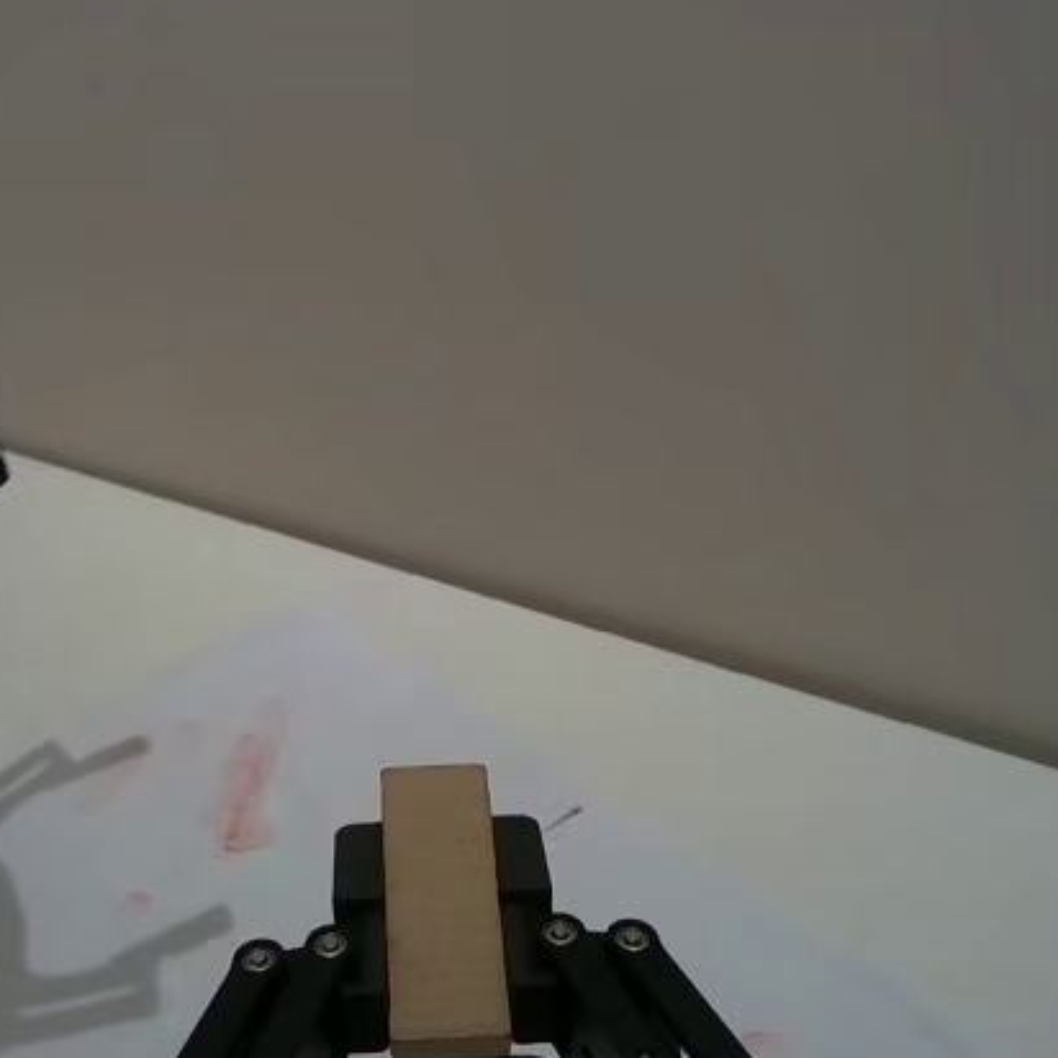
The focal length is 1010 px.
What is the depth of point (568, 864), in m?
0.325
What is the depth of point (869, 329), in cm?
28.7
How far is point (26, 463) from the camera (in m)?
0.536
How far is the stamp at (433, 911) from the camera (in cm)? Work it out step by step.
Physical size ~ 1.7 cm
Opposite edges: (387, 914), (502, 909)
Size in the image = sqrt((502 - 387)**2 + (914 - 909)**2) = 115 px
Depth = focal length * physical size / size in the image = 1010 * 1.7 / 115 = 14.9 cm
